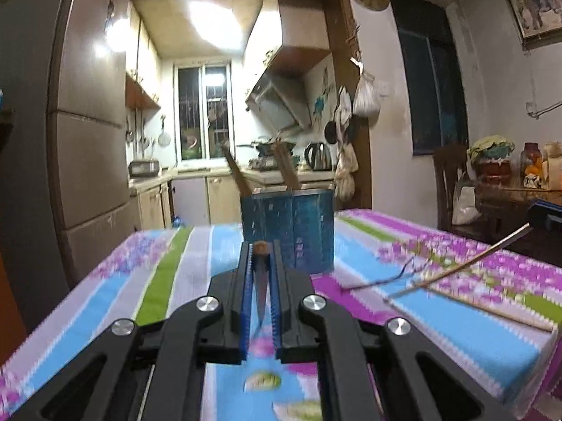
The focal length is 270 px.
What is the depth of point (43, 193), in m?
0.619
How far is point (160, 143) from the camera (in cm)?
332.5
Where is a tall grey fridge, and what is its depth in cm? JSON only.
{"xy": [82, 140], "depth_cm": 75.5}
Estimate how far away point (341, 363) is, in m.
0.051
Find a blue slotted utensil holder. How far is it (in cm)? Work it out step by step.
Pixel: (289, 231)
Edges: (243, 232), (334, 230)
Apparent size = √((334 - 243)² + (232 - 230)²) = 91 px
Real size ≈ 14.4 cm
Depth = focal length × real size / apparent size = 270 × 14.4 / 91 = 42.7 cm
